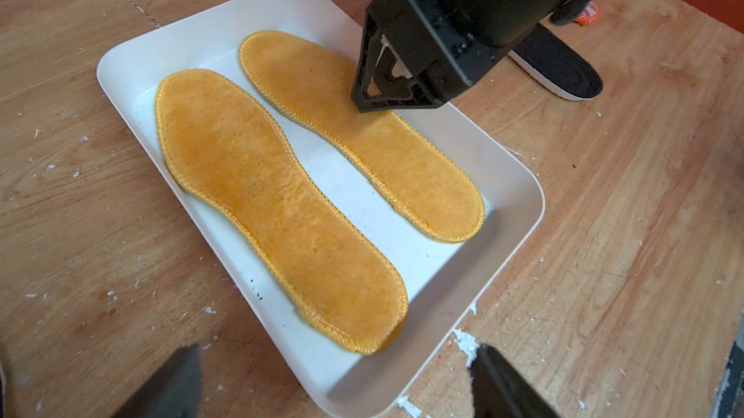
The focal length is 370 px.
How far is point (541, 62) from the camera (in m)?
0.363
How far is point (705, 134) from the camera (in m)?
0.347
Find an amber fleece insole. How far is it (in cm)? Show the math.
Position in the image: (233, 163)
Endpoints: (162, 81), (396, 334)
Size in pixels = √((396 - 162)² + (334 - 81)²) = 345 px
True size ≈ 23.6 cm
Depth = focal length · true size / size in pixels = 370 · 23.6 / 345 = 25.3 cm
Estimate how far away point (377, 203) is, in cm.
25.6
